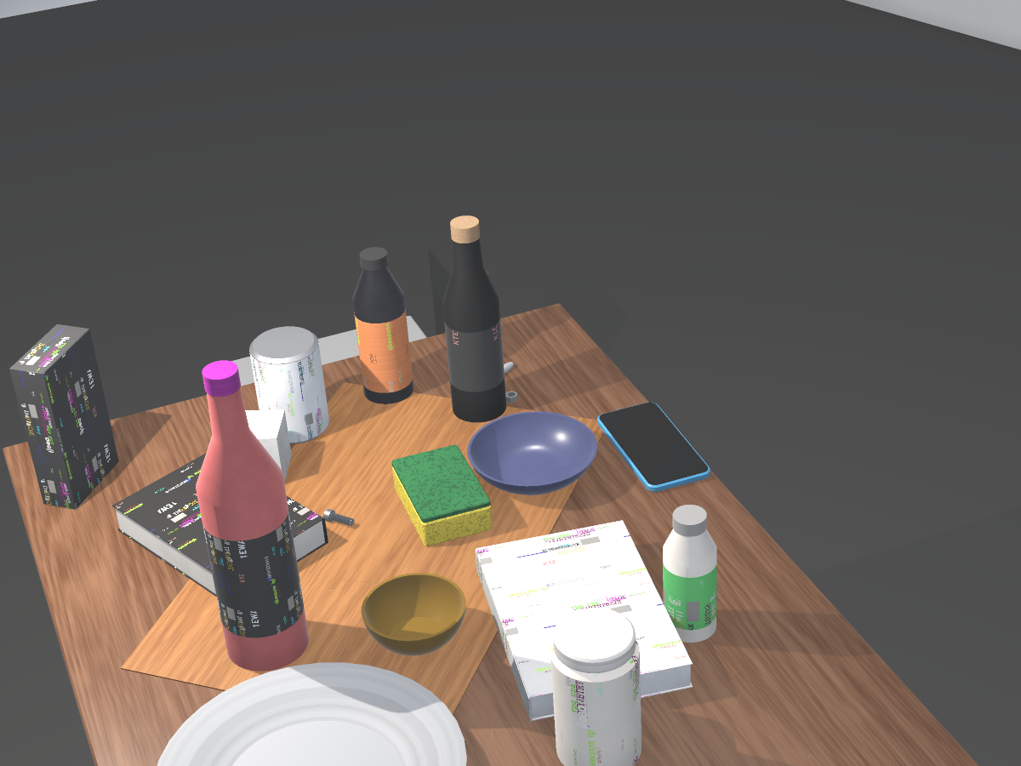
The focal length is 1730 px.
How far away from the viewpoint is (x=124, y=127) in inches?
196.32

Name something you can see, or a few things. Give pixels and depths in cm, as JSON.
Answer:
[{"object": "box", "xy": [65, 415], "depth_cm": 176.5}, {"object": "bottle", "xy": [382, 331], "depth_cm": 189.1}]

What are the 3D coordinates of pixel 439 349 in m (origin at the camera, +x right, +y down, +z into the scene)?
(-0.083, -0.039, 2.037)

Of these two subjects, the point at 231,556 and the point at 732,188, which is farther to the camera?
the point at 732,188

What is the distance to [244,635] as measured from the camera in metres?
1.56

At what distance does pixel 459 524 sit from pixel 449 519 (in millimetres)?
13

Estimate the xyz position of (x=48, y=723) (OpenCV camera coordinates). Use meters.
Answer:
(-0.777, 0.573, 2.915)

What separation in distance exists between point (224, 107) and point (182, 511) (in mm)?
3488

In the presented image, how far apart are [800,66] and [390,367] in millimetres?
3426

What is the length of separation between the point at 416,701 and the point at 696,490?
416 mm

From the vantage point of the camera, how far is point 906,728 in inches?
57.99

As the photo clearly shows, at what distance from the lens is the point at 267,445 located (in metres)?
1.80

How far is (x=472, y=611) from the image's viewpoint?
1.63 meters

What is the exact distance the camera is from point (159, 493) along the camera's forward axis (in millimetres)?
1769

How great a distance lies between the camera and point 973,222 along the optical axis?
13.807 ft

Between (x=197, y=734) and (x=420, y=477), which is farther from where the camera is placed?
(x=420, y=477)

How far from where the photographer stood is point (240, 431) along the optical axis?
1.47 meters

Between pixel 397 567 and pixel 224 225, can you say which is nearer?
pixel 397 567
